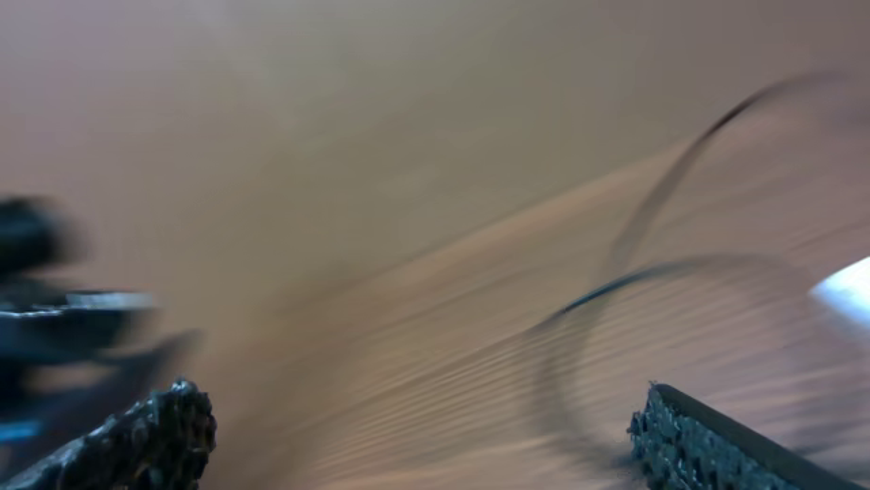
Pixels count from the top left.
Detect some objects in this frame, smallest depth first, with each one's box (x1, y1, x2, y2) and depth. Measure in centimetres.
1. white object: [810, 257, 870, 335]; 27.5 cm
2. black cable: [530, 74, 831, 467]; 32.0 cm

